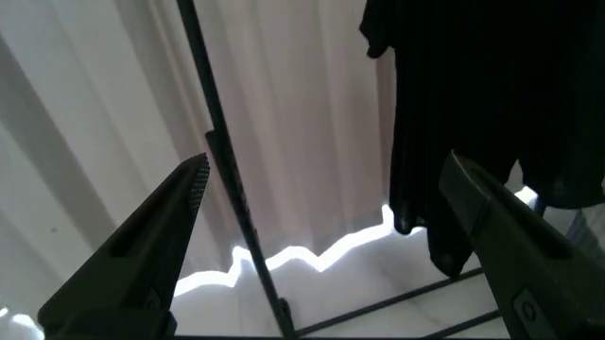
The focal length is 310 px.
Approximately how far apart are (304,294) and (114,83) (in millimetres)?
825

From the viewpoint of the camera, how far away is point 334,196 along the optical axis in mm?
1009

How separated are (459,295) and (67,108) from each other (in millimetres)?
1216

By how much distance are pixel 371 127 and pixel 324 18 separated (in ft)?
1.091

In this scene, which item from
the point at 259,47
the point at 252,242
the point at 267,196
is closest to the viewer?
the point at 252,242

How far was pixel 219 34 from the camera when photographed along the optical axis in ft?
2.471

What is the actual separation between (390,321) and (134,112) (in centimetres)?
93.0

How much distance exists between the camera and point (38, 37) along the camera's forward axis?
66.5 cm

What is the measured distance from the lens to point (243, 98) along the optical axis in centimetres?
83.6

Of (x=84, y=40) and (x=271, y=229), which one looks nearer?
(x=84, y=40)

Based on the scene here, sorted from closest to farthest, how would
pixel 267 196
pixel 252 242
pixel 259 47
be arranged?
pixel 252 242, pixel 259 47, pixel 267 196

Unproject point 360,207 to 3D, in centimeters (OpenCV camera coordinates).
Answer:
(20.8, 12.6, 104.2)

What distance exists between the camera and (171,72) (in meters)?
0.796

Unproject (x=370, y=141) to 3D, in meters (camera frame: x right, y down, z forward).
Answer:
(0.215, -0.089, 0.936)

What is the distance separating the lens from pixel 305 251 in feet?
3.613

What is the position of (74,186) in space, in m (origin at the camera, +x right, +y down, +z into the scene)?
(-0.619, 0.045, 0.840)

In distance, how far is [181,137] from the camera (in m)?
0.868

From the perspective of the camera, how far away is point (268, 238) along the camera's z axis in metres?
1.077

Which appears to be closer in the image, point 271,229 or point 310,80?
point 310,80

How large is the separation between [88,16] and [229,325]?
918mm

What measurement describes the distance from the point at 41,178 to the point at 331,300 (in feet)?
2.938

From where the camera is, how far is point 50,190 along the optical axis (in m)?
0.817

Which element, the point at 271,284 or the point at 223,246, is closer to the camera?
the point at 271,284
